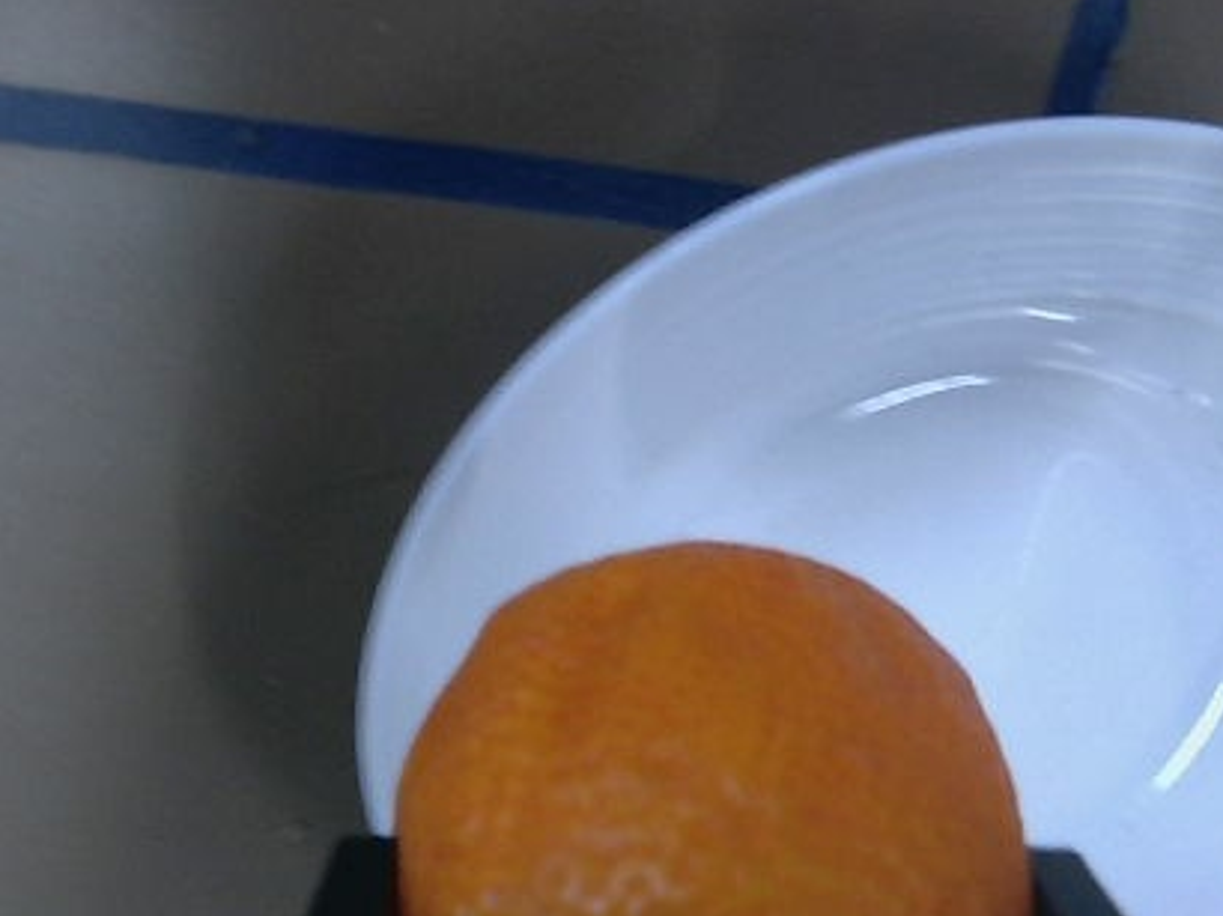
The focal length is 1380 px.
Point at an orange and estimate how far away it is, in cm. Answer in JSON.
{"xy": [714, 866], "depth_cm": 13.2}
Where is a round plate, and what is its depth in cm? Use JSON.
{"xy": [1126, 392], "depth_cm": 25.3}
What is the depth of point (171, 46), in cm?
23.9
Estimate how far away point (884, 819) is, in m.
0.14
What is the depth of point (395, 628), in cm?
23.7
